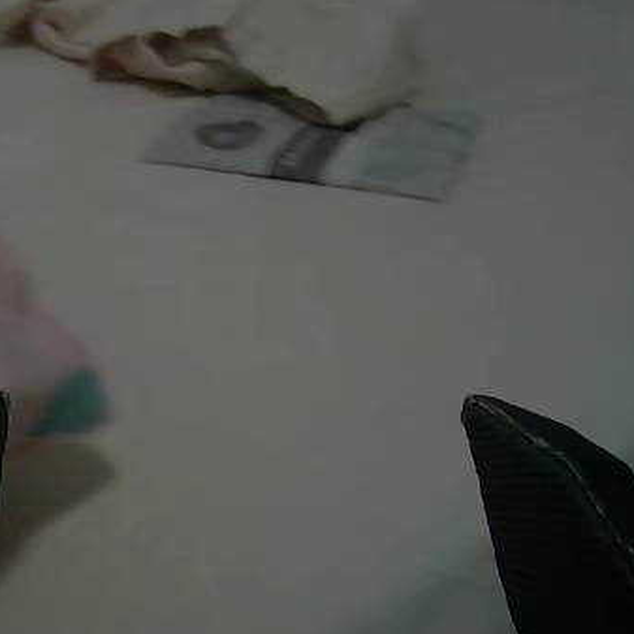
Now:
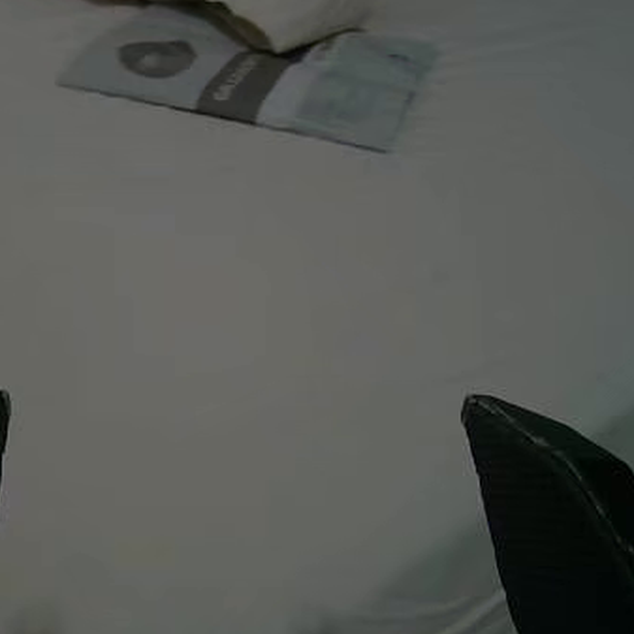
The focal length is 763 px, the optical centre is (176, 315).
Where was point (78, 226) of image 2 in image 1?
[165, 271]
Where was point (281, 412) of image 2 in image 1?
[359, 413]
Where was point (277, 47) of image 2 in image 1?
[336, 121]
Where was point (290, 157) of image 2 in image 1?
[353, 209]
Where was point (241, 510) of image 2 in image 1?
[329, 492]
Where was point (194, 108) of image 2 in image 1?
[263, 173]
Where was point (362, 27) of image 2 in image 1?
[411, 102]
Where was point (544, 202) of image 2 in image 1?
[594, 235]
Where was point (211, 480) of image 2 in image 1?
[300, 468]
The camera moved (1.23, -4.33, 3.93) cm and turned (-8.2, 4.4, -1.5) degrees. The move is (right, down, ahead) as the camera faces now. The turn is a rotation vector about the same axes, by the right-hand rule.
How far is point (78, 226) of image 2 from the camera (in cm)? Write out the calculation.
Match in image 1: (165, 271)
Lens distortion: small
With the camera's turn undone = (165, 271) rotated by (8.2, -4.4, 1.5) degrees = (108, 158)
Disparity in y = 158 - 226 = -68 px
Pixels from centre = 158 - 315 = -157 px
Depth = (focal length * move down - pixels from centre * move ahead) / disparity = (763 * (-4.33) - (-157) * 3.93) / (-68) = (-3303.79 - (-617.01)) / (-68) = -2686.78 / (-68) = 39.5 cm
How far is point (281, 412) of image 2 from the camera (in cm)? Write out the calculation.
Match in image 1: (359, 413)
Lens distortion: small
With the camera's turn undone = (359, 413) rotated by (8.2, -4.4, 1.5) degrees = (296, 306)
Disparity in y = 306 - 412 = -106 px
Pixels from centre = 306 - 315 = -9 px
Depth = (focal length * move down - pixels from centre * move ahead) / disparity = (763 * (-4.33) - (-9) * 3.93) / (-106) = (-3303.79 - (-35.37)) / (-106) = -3268.42 / (-106) = 30.8 cm
